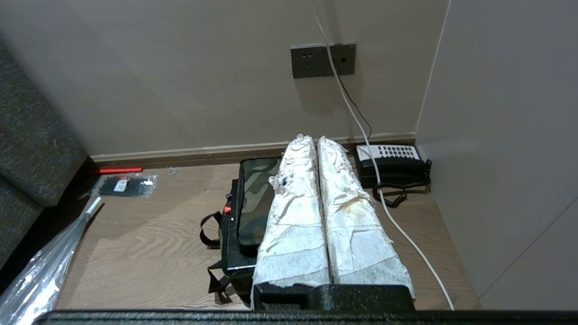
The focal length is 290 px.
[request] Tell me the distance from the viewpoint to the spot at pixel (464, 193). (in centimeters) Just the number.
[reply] 71.5
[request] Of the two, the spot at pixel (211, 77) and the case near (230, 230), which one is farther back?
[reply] spot at pixel (211, 77)
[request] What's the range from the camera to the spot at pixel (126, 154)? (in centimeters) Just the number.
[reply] 106.1
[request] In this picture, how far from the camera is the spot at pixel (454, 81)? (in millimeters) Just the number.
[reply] 724
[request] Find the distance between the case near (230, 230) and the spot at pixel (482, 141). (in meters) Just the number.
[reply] 0.601
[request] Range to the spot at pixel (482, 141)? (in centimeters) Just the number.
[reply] 62.7
